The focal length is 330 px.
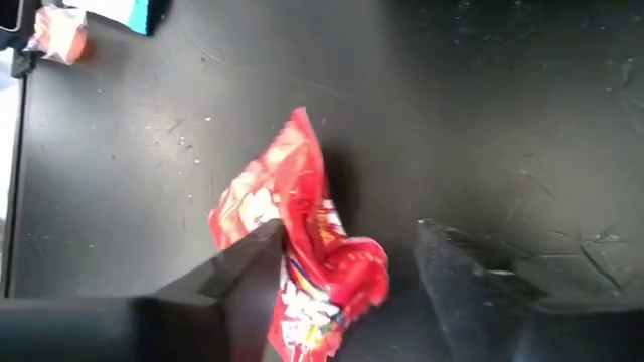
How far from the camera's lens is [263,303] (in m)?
0.078

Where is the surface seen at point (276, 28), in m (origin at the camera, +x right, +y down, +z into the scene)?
(-0.019, -0.064, 0.139)

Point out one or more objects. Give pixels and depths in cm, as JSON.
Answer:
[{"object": "red candy packet", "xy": [301, 241], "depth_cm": 9.8}]

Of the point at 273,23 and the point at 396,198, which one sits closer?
the point at 396,198

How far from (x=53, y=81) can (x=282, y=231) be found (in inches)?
8.34

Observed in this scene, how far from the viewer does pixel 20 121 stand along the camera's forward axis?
8.65 inches

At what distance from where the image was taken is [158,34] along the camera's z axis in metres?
0.171

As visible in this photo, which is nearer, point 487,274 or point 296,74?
point 487,274

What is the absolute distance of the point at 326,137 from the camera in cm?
12.3

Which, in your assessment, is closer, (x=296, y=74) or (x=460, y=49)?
(x=460, y=49)

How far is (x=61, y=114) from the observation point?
7.87 inches

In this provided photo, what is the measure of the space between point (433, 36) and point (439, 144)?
3.8 cm

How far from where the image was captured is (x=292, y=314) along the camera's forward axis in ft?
0.330

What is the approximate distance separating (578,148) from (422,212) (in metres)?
0.046

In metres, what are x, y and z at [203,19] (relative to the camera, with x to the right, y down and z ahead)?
(-0.057, -0.078, 0.158)

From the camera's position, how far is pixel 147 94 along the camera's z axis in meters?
0.169

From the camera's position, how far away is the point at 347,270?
9.7 centimetres

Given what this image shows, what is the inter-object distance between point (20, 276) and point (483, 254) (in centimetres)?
25.5
